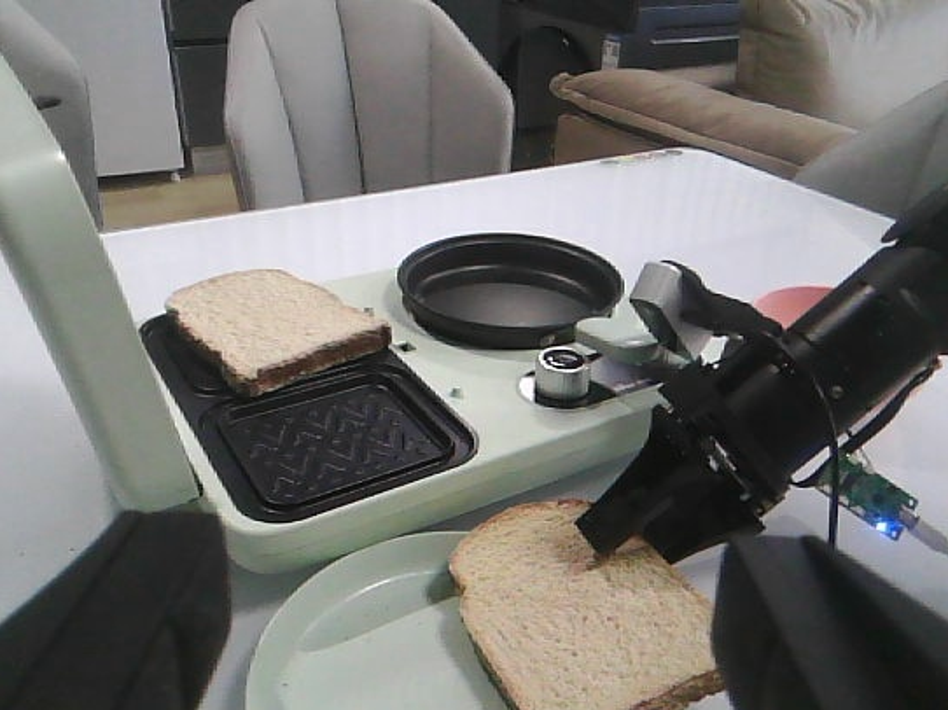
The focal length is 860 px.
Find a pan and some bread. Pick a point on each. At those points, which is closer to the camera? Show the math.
Pan: at (483, 289), depth ≈ 65.9 cm
Bread: at (597, 647), depth ≈ 39.0 cm
Compare the depths: 39.0 < 65.9
Closer: bread
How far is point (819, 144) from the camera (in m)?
1.499
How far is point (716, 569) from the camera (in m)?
0.480
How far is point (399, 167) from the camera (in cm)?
147.5
